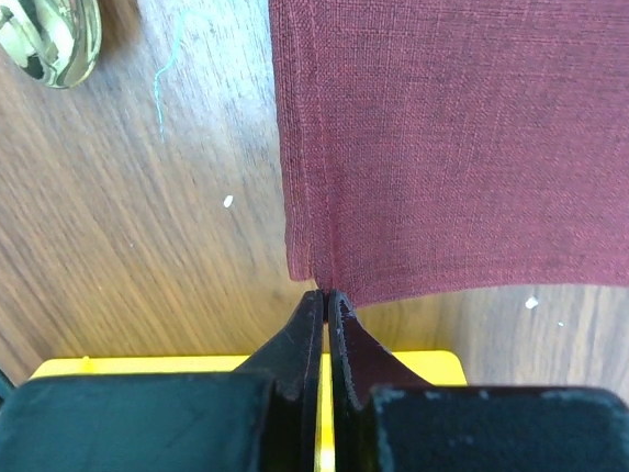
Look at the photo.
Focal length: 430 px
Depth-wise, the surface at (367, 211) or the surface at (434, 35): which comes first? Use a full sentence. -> The nearer to the camera, of the surface at (367, 211) and the surface at (434, 35), is the surface at (434, 35).
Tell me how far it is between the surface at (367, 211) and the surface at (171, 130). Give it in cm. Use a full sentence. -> The distance from the surface at (367, 211) to the surface at (171, 130) is 8 centimeters.
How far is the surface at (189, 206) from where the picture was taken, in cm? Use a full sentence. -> Relative to the camera, the surface at (189, 206) sits at a depth of 18 centimeters.
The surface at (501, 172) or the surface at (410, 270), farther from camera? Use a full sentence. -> For the surface at (501, 172) versus the surface at (410, 270), the deeper object is the surface at (410, 270).
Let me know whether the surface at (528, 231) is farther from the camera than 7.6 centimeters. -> Yes
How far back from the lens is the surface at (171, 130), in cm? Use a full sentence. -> In this image, the depth of the surface at (171, 130) is roughly 16 centimeters.
